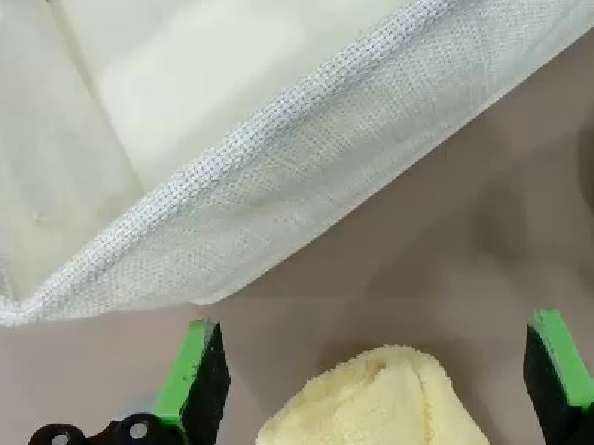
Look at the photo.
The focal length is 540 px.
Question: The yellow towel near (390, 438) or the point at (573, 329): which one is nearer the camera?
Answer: the yellow towel near (390, 438)

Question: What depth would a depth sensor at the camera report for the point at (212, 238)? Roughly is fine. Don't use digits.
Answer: sixteen centimetres

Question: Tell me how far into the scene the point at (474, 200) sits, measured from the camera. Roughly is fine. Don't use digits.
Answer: twenty-three centimetres

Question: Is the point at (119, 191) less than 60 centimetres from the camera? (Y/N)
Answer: Y

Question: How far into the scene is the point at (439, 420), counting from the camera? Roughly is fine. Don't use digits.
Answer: eighteen centimetres

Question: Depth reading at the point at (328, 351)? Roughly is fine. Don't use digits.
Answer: twenty-five centimetres

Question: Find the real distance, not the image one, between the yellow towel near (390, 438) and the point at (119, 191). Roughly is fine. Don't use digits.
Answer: sixteen centimetres

